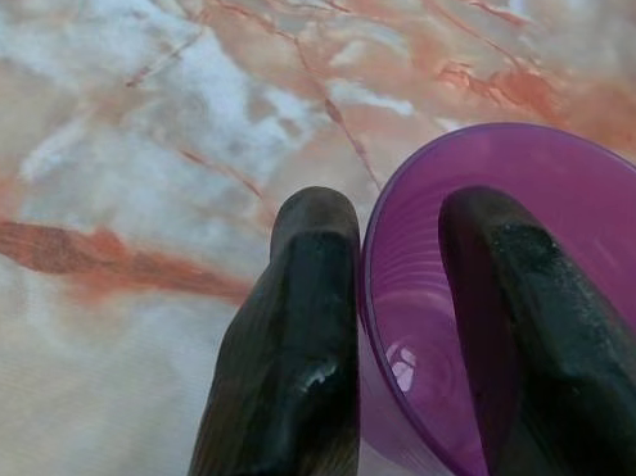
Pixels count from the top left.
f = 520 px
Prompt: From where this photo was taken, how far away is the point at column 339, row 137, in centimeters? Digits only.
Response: 21.3

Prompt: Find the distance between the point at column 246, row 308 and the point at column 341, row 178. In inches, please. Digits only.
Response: 5.3

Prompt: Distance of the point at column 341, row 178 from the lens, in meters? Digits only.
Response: 0.203

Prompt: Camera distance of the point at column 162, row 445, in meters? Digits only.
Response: 0.154

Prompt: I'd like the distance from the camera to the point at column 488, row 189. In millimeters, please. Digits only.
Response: 93

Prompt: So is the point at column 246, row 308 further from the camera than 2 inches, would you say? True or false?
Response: true

